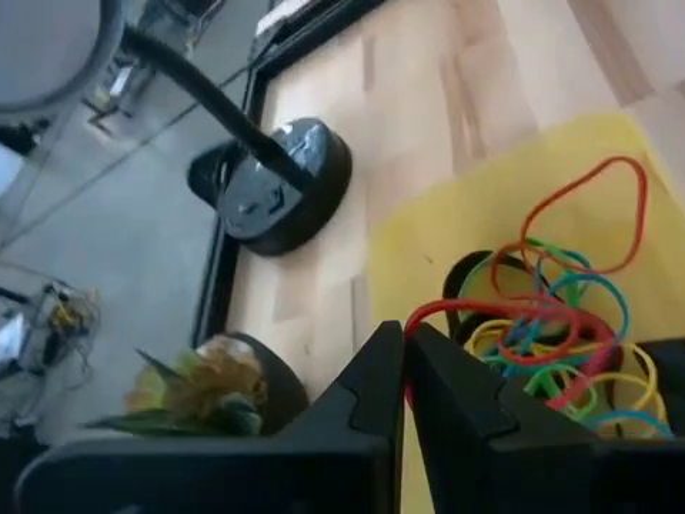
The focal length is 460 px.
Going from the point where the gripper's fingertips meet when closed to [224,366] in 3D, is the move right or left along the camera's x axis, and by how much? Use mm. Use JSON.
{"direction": "left", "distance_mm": 75}

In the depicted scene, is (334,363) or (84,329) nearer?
(334,363)

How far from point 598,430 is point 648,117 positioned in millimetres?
172

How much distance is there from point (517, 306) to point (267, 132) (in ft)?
1.21

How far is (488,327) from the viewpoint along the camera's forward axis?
21.0 cm

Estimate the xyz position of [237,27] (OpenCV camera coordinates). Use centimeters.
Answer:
(-74.1, -162.8, 332.4)

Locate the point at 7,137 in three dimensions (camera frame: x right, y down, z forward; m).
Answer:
(-3.191, -1.138, 4.547)

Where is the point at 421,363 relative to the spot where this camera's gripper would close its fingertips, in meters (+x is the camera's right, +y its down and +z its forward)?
(-0.001, 0.000, -0.022)

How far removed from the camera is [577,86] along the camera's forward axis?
0.28 m

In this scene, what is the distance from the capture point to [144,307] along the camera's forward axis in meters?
2.31

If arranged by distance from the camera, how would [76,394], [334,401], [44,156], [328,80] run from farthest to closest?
[44,156] > [76,394] > [328,80] > [334,401]

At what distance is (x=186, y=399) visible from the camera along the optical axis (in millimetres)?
212

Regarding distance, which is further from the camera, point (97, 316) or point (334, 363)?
point (97, 316)

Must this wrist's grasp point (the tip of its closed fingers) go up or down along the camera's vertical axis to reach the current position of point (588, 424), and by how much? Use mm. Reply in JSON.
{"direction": "down", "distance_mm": 43}

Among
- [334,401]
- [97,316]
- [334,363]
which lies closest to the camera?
[334,401]

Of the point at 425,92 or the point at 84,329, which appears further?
the point at 84,329

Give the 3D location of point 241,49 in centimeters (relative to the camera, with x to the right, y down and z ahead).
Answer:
(-65.5, -136.0, 306.4)

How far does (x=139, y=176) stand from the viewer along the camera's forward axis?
321.4cm

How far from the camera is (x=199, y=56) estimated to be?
3533mm

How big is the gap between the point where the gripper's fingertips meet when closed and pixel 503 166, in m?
0.14

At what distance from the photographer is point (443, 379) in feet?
0.24

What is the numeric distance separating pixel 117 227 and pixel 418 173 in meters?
3.05

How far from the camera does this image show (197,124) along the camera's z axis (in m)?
3.06

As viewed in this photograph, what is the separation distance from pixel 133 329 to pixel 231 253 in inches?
82.79

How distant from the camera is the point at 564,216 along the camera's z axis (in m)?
0.24

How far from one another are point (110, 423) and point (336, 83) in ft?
1.21

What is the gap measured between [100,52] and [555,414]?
0.28 metres
